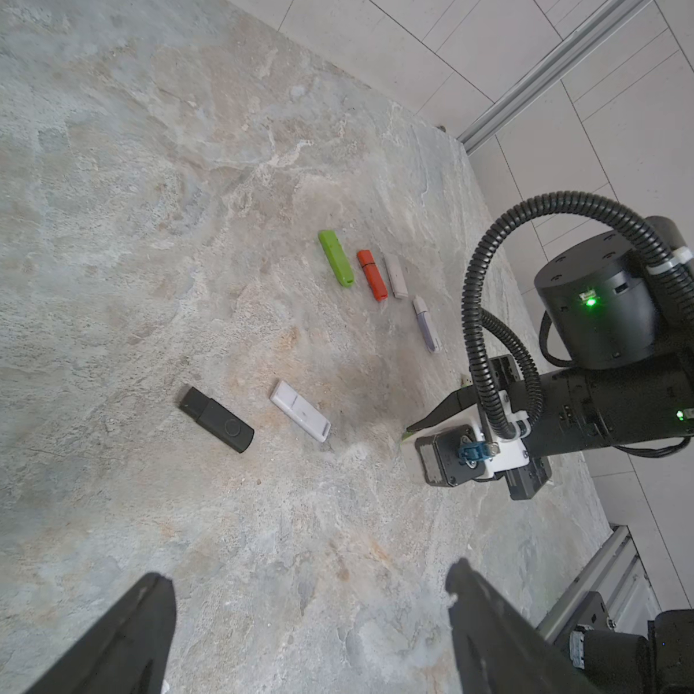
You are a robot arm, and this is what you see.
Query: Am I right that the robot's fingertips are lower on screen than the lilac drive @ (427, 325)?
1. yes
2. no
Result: 1. yes
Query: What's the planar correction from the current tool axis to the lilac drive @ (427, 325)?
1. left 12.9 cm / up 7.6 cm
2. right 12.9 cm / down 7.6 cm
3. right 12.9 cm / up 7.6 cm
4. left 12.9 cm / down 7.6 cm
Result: 2. right 12.9 cm / down 7.6 cm
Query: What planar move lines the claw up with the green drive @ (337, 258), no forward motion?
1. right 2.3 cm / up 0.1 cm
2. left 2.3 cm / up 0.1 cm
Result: 1. right 2.3 cm / up 0.1 cm
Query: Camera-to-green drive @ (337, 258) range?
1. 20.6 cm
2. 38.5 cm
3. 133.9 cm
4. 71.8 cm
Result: 2. 38.5 cm
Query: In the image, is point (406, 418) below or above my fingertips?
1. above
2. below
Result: 1. above
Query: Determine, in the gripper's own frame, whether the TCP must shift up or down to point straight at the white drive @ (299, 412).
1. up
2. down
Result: 2. down
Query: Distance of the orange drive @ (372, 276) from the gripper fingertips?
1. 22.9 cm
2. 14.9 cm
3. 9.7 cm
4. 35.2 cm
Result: 4. 35.2 cm
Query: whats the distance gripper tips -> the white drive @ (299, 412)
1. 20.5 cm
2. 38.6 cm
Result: 1. 20.5 cm
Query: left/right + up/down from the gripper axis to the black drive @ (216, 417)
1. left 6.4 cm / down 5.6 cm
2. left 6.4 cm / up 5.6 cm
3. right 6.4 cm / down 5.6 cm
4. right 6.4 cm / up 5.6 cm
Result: 1. left 6.4 cm / down 5.6 cm
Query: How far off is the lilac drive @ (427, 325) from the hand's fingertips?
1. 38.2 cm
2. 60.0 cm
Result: 1. 38.2 cm
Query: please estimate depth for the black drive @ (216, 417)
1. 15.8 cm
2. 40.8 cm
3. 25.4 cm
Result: 3. 25.4 cm
